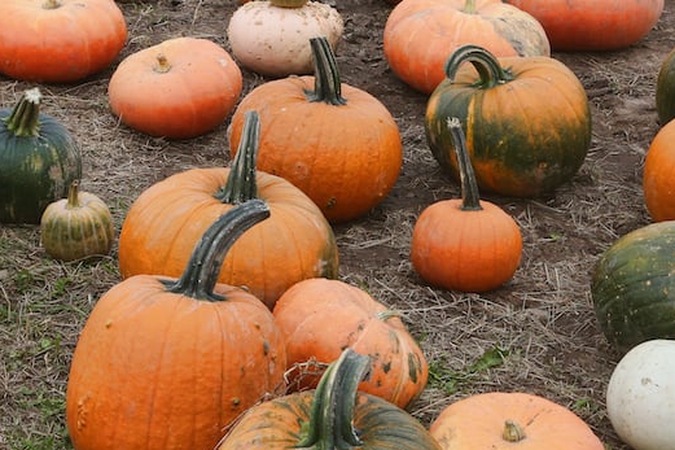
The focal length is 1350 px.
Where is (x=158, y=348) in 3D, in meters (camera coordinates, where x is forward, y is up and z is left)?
(3.85, -0.35, 0.51)

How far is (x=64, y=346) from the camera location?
4.74 meters

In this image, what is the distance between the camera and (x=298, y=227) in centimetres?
468

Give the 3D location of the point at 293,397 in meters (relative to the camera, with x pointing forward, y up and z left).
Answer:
(3.64, -0.46, 0.12)

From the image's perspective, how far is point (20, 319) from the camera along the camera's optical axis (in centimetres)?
486

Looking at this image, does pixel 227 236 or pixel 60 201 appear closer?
pixel 227 236

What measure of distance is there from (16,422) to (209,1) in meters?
3.66

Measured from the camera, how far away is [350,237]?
5.60 m

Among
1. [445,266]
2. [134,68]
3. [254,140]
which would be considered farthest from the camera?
[134,68]

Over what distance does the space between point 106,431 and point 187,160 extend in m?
2.24

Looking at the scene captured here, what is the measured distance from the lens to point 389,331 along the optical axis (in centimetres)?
442

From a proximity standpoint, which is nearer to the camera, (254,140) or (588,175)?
(254,140)

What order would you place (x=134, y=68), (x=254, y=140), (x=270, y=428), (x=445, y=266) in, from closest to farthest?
(x=270, y=428) → (x=254, y=140) → (x=445, y=266) → (x=134, y=68)

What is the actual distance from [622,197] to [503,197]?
522mm

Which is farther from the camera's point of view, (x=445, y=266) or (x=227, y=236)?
(x=445, y=266)

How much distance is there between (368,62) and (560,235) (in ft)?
5.77

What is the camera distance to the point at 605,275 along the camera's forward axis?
4.93 metres

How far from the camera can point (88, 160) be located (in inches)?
232

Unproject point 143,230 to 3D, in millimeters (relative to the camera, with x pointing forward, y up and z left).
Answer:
(4643, -19, 670)

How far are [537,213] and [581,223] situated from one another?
7.4 inches

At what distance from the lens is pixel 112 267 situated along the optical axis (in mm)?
5129

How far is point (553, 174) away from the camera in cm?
582

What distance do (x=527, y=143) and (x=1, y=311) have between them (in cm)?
226
